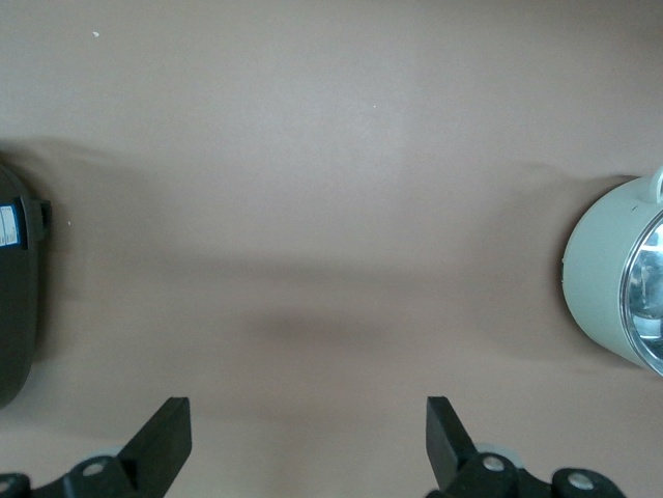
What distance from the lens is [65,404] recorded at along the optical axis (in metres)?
0.577

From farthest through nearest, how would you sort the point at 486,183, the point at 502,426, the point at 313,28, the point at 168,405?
the point at 502,426, the point at 486,183, the point at 313,28, the point at 168,405

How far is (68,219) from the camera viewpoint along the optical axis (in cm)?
53.6

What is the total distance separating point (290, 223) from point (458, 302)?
258 mm

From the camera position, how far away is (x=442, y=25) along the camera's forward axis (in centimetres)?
50.5

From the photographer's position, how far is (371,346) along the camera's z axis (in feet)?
1.872

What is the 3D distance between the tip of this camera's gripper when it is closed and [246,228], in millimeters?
405

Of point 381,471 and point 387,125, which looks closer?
point 387,125

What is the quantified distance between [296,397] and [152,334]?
0.223 m

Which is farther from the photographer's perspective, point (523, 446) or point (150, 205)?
point (523, 446)

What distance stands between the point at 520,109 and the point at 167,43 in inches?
18.21

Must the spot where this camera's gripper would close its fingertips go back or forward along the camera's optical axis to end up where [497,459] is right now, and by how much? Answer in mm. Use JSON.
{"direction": "back", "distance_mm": 59}

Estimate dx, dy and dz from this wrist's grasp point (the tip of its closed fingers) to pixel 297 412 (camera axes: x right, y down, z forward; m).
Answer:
(-0.043, 0.169, 0.419)

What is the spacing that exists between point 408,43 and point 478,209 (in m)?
0.233

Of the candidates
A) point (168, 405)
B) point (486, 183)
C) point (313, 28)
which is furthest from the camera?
point (486, 183)

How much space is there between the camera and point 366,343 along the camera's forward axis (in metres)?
0.570

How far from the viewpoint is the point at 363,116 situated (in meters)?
0.521

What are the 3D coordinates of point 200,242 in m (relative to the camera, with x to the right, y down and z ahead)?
(-0.182, -0.015, 0.544)

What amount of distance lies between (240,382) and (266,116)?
369 mm

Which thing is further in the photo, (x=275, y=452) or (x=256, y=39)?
(x=275, y=452)

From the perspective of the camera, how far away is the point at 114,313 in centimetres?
55.7

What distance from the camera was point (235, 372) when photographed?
57.2cm

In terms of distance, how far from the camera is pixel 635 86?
0.520 meters

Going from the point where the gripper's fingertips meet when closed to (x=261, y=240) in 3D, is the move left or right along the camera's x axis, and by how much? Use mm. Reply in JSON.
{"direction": "left", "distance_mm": 89}

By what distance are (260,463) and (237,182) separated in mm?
412

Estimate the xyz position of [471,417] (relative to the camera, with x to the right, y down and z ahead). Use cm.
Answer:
(20.2, 24.2, 58.9)

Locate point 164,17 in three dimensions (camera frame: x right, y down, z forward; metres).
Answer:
(-0.214, -0.296, 0.499)
